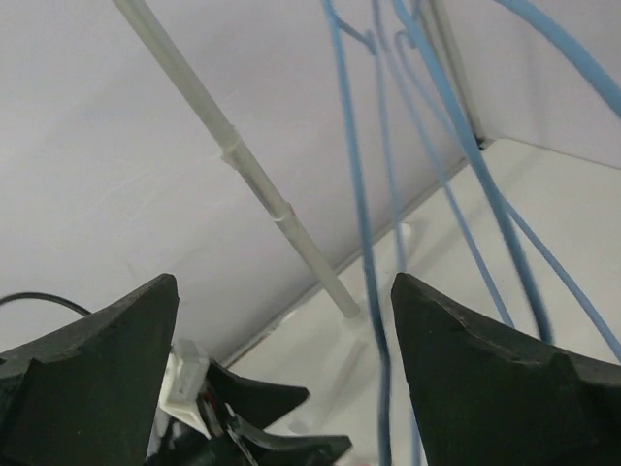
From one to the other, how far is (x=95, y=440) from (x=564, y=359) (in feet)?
0.303

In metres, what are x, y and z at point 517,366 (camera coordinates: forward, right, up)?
(0.074, 0.036, -0.023)

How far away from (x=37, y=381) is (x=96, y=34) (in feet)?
1.795

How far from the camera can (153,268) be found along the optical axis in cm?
65.2

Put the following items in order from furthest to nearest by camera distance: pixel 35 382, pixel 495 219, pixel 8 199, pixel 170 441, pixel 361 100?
pixel 361 100 > pixel 495 219 > pixel 8 199 > pixel 170 441 > pixel 35 382

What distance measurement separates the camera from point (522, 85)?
0.633 m

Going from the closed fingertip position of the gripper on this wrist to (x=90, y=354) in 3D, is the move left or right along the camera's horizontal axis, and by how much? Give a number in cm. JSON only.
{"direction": "left", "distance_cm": 3.4}

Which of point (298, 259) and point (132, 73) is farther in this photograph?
point (298, 259)

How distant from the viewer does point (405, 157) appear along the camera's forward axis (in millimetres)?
777

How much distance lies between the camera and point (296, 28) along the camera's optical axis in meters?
0.594

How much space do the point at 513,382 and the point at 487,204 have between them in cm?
64.8

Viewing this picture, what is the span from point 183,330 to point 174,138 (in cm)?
33.9

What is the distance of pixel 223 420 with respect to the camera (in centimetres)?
35.6

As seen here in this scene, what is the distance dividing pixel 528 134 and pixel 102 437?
2.486ft

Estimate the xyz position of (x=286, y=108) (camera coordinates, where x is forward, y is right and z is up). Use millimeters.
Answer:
(638, -37, 190)

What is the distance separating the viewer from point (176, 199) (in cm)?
62.2

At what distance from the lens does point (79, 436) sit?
0.076m

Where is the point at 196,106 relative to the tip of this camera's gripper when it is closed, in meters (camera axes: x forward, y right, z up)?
(0.219, -0.093, 0.130)

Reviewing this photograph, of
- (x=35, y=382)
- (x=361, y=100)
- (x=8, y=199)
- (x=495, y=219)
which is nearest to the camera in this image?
(x=35, y=382)

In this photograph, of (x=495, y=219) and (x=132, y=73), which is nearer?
(x=132, y=73)

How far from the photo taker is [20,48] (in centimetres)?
46.3

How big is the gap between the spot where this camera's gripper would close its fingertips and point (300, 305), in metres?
0.584

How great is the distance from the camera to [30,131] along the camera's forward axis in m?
0.502

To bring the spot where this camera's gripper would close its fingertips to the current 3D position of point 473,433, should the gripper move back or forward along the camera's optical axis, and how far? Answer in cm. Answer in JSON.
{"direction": "back", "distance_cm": 6.2}

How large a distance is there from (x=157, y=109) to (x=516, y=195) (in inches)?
21.32

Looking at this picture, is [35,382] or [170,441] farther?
[170,441]

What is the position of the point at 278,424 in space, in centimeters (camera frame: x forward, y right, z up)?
(56.3, -4.3, -25.9)
